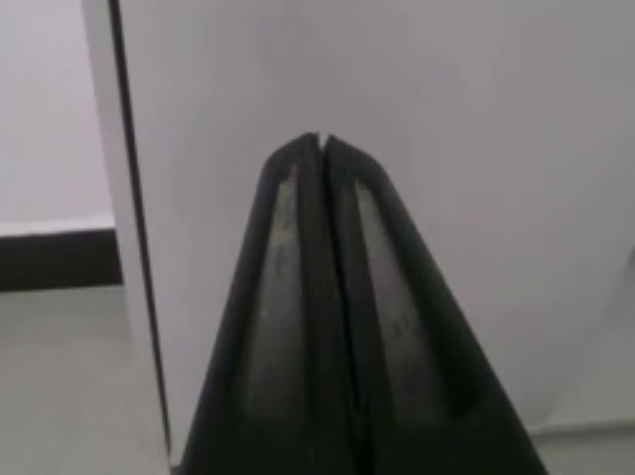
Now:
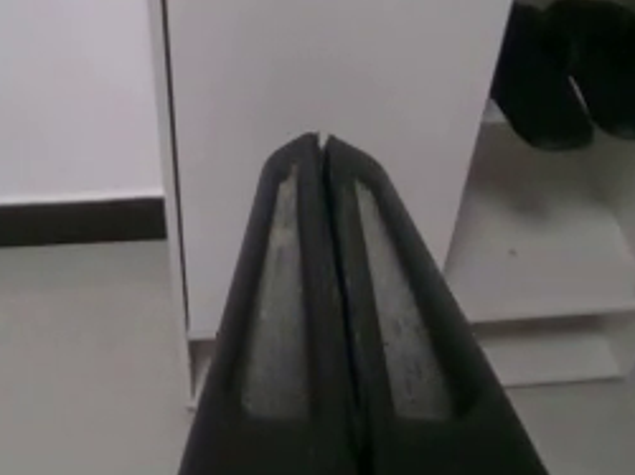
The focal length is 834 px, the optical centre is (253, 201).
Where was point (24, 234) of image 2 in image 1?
out of view
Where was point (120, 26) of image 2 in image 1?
out of view
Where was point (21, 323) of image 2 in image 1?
out of view
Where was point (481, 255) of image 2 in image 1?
[606, 320]
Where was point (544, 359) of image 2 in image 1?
out of view
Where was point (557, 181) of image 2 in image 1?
out of view
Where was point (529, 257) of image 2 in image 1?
out of view
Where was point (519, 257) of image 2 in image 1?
out of view
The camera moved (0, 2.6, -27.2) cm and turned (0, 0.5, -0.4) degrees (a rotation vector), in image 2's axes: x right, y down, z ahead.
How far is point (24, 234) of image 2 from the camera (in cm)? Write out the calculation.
Same point in image 1: out of view, so can't triangulate
Estimated depth ≈ 94.2 cm
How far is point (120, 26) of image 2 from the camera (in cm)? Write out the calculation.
Same point in image 1: out of view, so can't triangulate
Estimated depth ≈ 77.7 cm
